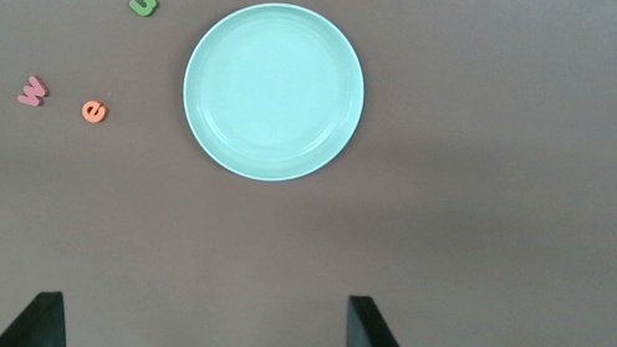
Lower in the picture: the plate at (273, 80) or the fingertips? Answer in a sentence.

The fingertips are lower in the picture.

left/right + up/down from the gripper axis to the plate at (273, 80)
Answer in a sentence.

The sideways and vertical offset from the gripper's axis to the plate at (273, 80) is 4.9 centimeters right and 7.3 centimeters up.

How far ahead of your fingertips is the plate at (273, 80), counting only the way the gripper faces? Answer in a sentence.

Along the gripper's pointing direction, the plate at (273, 80) lies ahead of the fingertips by 39.1 centimeters.

